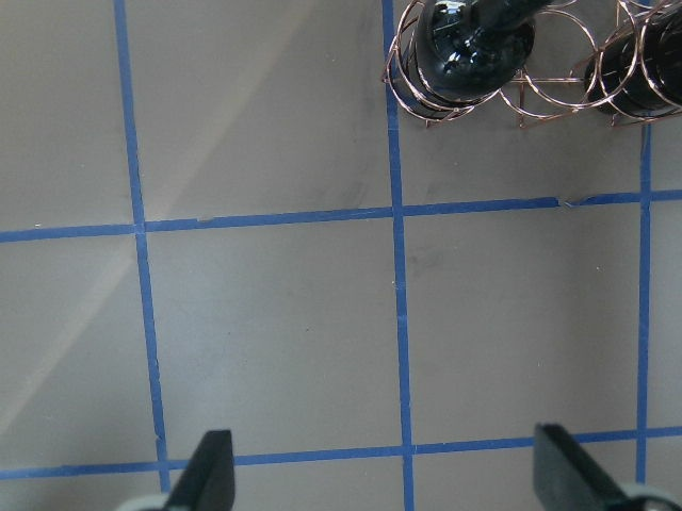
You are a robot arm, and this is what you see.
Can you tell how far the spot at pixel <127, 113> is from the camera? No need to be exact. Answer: 45 centimeters
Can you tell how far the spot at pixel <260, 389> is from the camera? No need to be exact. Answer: 48 centimeters
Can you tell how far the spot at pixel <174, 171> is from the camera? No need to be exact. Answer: 46 centimeters
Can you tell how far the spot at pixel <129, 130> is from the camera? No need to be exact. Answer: 45 centimeters
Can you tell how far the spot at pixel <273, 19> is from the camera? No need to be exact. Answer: 45 centimeters
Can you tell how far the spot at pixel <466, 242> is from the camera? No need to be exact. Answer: 47 centimeters
